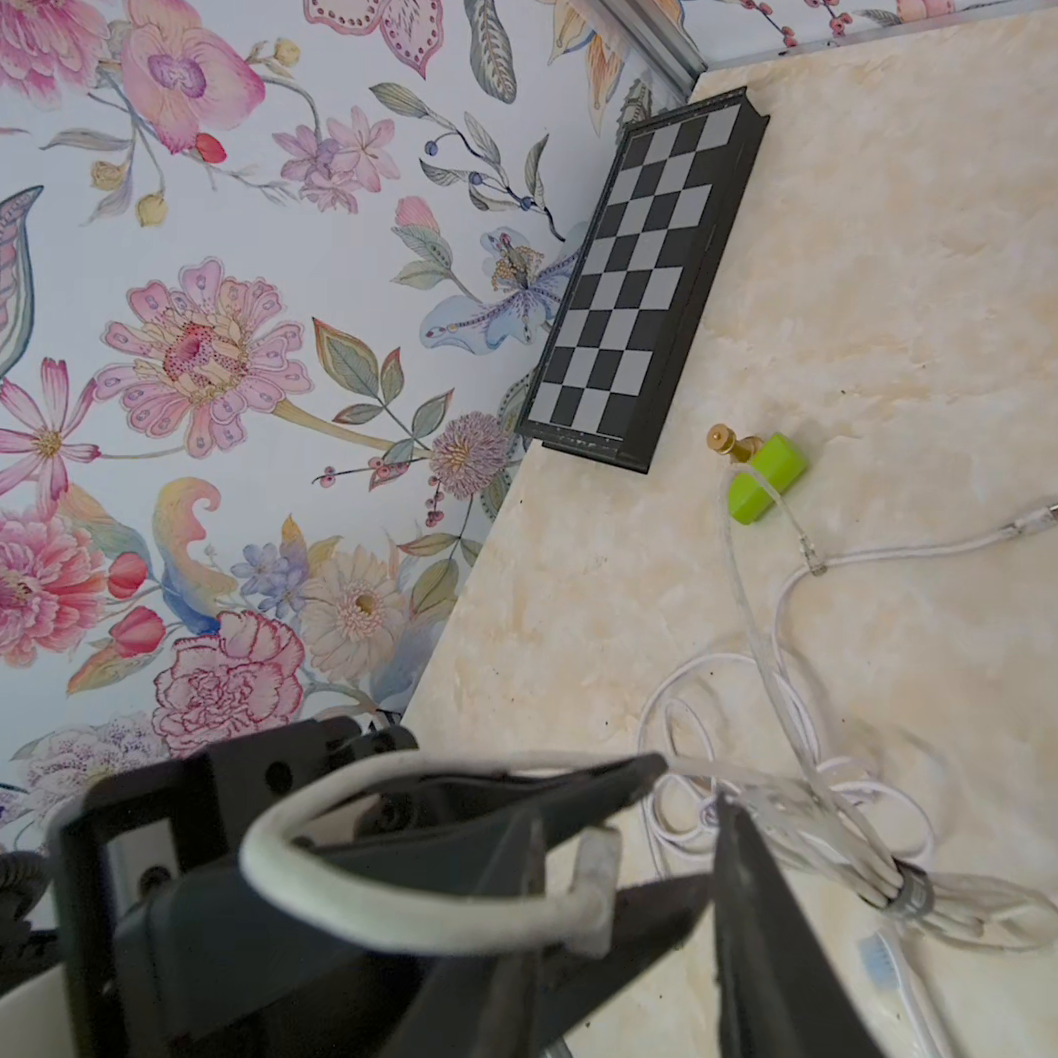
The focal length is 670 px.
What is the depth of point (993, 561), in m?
0.350
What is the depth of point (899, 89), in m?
0.497
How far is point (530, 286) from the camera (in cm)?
71.7
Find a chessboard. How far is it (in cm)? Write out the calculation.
Location: (681, 167)
Endpoints: (580, 455), (702, 102)
Size in pixels = √((702 - 580)² + (455 - 102)²) = 373 px
Actual size ≈ 31.6 cm
Depth = focal length × actual size / size in pixels = 670 × 31.6 / 373 = 56.8 cm
